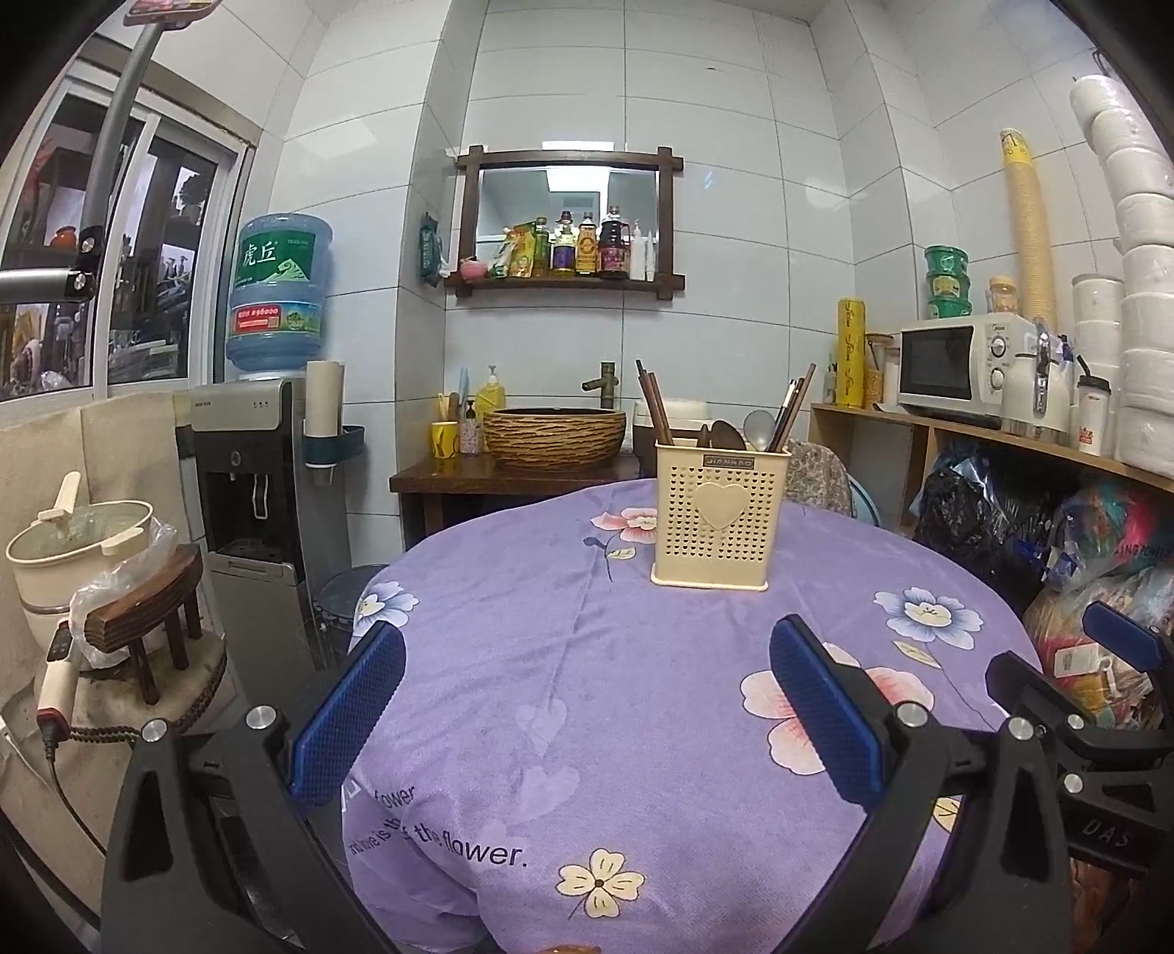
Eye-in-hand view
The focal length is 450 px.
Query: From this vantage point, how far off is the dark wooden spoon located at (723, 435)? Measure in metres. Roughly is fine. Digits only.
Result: 0.47
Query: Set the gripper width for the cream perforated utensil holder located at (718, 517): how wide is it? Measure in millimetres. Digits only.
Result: 128
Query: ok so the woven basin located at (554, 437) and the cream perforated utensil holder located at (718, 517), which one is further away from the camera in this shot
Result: woven basin
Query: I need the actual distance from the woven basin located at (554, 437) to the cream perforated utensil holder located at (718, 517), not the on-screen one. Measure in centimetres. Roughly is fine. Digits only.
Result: 64
